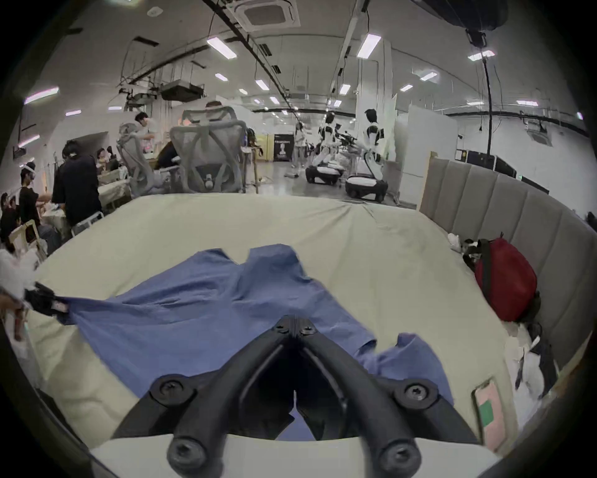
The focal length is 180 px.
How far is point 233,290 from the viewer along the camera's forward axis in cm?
30.1

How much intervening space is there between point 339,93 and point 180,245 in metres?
7.735

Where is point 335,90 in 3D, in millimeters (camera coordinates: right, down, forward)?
(1491, -5923, 5310)

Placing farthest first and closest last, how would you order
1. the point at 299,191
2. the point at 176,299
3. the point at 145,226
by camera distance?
1. the point at 299,191
2. the point at 145,226
3. the point at 176,299

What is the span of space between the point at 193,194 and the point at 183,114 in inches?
20.62

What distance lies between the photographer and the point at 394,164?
9.279 ft

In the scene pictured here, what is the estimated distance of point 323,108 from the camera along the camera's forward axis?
5934 millimetres

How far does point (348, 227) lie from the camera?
62.9 cm

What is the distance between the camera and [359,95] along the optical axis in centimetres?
410.5

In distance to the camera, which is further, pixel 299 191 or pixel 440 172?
pixel 299 191

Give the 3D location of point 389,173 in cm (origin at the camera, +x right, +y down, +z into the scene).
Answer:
(181.0, -131.5, 306.9)

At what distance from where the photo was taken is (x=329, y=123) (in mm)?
3052

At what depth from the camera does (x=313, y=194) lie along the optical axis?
288.2 centimetres

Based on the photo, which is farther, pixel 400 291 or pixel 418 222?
pixel 418 222

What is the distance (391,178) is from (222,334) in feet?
11.677

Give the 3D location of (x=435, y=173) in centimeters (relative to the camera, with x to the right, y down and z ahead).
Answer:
(73.6, -35.4, 72.5)

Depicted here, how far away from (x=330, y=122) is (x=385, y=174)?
1531 mm

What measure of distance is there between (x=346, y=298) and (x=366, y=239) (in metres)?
0.280

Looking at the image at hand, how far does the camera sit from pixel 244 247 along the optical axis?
47.7 cm

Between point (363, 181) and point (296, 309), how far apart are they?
9.138ft

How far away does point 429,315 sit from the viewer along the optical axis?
280 mm

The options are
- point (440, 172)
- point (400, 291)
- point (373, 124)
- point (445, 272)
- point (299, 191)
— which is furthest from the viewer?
point (299, 191)

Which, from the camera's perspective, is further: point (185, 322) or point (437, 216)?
point (437, 216)
